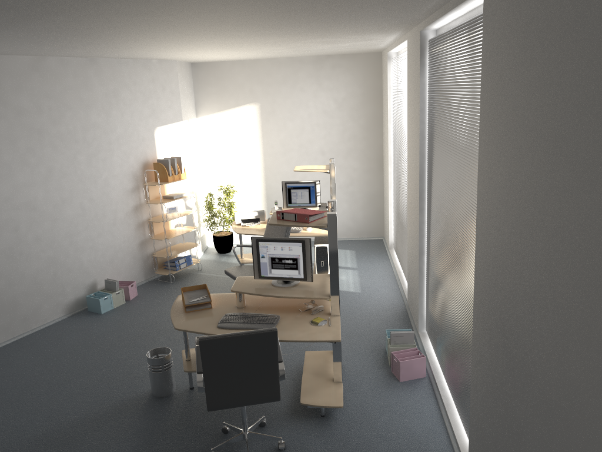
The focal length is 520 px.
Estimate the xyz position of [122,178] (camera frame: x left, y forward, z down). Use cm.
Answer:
(233, 682, -62)

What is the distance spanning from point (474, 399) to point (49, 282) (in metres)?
4.91

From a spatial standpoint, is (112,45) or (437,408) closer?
(437,408)

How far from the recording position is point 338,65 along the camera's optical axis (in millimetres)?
8125

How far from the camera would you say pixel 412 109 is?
5.18 meters

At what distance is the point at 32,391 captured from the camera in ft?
15.3

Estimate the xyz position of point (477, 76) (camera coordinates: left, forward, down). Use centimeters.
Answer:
(-104, 309, -89)

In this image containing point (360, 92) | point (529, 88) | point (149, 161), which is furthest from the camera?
point (360, 92)

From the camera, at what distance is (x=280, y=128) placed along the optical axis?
843cm

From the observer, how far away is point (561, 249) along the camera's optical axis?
184 cm

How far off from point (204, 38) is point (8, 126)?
93.3 inches

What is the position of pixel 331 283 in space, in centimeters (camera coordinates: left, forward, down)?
(-24, 409, 45)

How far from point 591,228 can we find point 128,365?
4489 mm

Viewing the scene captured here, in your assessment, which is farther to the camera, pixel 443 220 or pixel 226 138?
pixel 226 138

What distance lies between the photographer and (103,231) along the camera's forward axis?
6627mm

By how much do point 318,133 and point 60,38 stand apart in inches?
186

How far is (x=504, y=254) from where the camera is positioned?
2.47 meters

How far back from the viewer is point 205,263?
7956 mm

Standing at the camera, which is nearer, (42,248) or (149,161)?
(42,248)

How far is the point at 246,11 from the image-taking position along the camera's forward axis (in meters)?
3.37

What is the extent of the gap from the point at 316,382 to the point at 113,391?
1820 mm

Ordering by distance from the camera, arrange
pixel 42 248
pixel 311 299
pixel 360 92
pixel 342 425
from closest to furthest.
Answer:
pixel 342 425, pixel 311 299, pixel 42 248, pixel 360 92

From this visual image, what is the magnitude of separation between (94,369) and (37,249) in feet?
5.68
